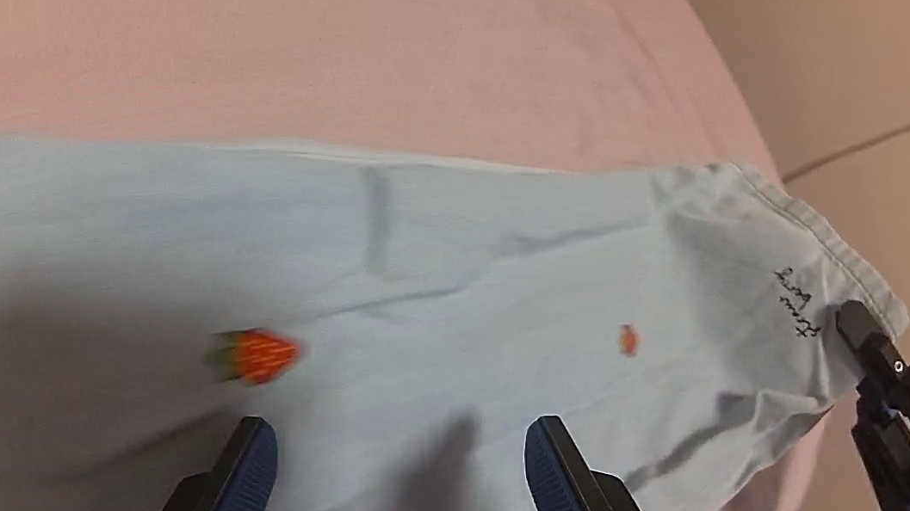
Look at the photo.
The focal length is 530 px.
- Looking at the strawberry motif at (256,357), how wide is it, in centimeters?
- Approx. 1.6 cm.
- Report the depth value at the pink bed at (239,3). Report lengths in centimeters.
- Approx. 18.7 cm.
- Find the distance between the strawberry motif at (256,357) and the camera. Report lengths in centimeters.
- Approx. 14.1 cm.
